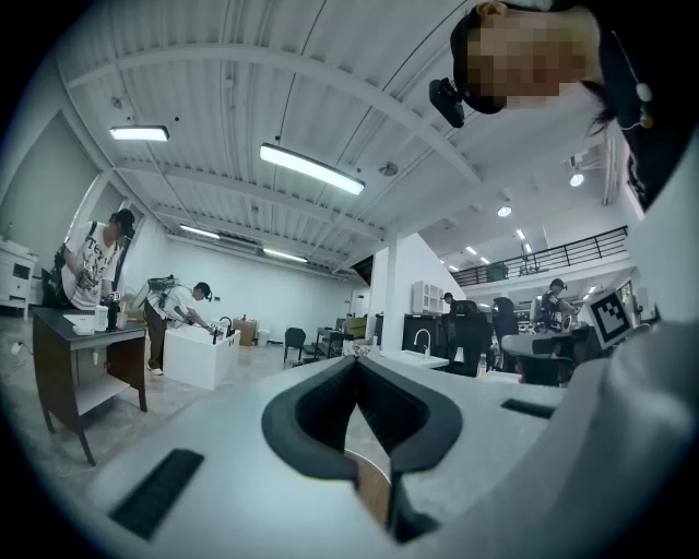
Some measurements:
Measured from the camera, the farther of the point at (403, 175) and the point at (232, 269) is the point at (232, 269).
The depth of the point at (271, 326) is 14.4 feet.
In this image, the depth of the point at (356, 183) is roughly 5.3 feet.
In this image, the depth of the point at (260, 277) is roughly 14.7 feet.
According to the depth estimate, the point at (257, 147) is 5.0 feet from the camera.
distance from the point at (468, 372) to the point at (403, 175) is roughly 7.7 feet
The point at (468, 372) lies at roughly 4.4 feet from the camera.
